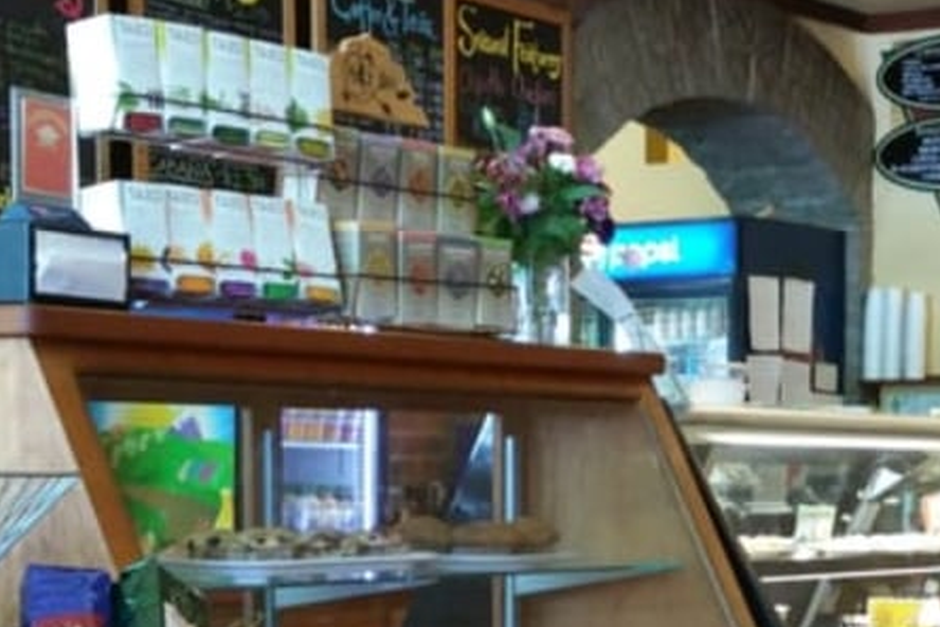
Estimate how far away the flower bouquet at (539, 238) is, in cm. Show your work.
Opposite edges: (538, 125), (552, 343)
True span ≈ 35.2 cm
Span in the image = sqrt((552 - 538)^2 + (343 - 125)^2) = 218 px
Focal length ≈ 2290 px
Distance = focal length * true span / span in the image = 2290 * 35.2 / 218 = 369.8 cm
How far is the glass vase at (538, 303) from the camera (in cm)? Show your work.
Opposite edges: (541, 265), (541, 345)
True span ≈ 13.1 cm
Span in the image = 345 - 265 = 80 px
Distance = focal length * true span / span in the image = 2290 * 13.1 / 80 = 375.0 cm
